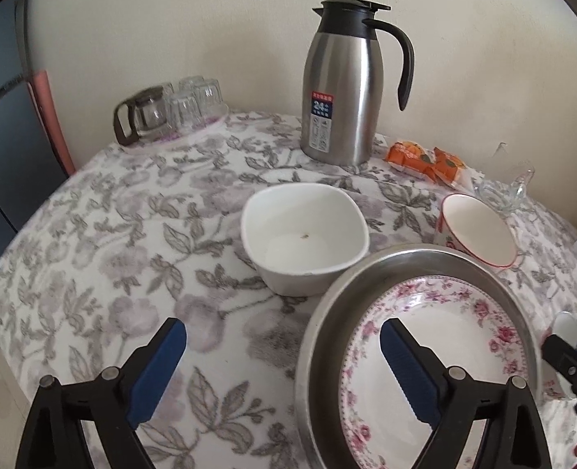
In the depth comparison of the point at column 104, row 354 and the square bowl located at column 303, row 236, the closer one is the point at column 104, row 354.
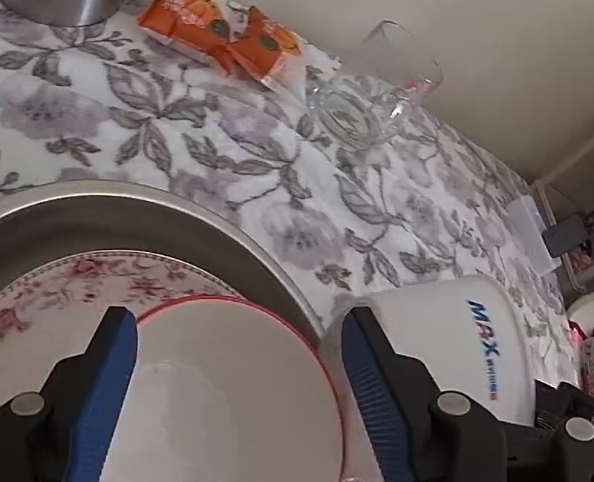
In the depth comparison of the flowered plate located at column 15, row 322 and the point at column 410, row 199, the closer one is the flowered plate located at column 15, row 322.
